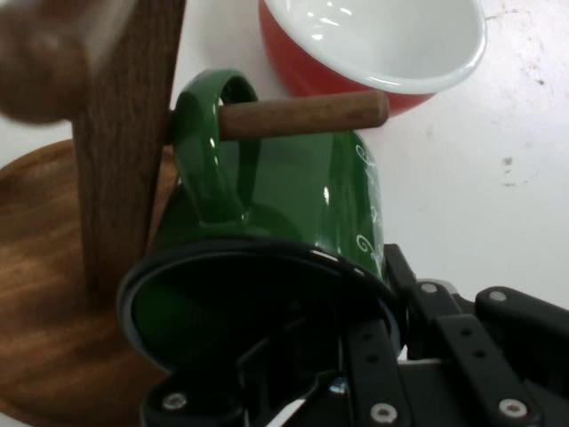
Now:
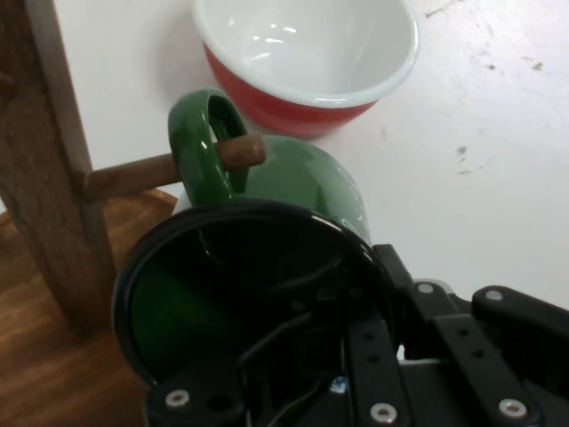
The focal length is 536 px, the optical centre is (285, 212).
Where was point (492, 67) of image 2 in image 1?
[541, 82]
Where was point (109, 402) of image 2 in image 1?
[123, 380]
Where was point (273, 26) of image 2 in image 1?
[329, 4]
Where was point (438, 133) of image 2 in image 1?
[485, 141]
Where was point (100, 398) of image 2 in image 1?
[113, 374]
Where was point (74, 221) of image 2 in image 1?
[148, 163]
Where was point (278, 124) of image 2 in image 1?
hidden
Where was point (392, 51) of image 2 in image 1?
[460, 45]
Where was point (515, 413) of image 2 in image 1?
on the gripper
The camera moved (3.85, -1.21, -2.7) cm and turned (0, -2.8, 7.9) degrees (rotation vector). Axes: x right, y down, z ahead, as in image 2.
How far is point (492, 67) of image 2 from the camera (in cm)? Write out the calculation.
In image 1: (541, 82)
Lens distortion: small
Without the rotation = (541, 82) rotated by (0, 2.8, -7.9) degrees = (553, 42)
Disparity in x = 553 - 492 = 61 px
Pixels from centre = 553 - 285 = 268 px
Depth = (focal length × move right - pixels from centre × move ahead) / disparity = (536 × 3.85 - 268 × (-2.7)) / 61 = (2063.6 - (-723.6)) / 61 = 2787.2 / 61 = 45.7 cm
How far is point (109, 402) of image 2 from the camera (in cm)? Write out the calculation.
In image 1: (123, 380)
Lens distortion: small
Without the rotation = (123, 380) rotated by (0, 2.8, -7.9) degrees = (175, 397)
Disparity in x = 175 - 109 = 66 px
Pixels from centre = 175 - 285 = -110 px
Depth = (focal length × move right - pixels from centre × move ahead) / disparity = (536 × 3.85 - (-110) × (-2.7)) / 66 = (2063.6 - 297) / 66 = 1766.6 / 66 = 26.8 cm
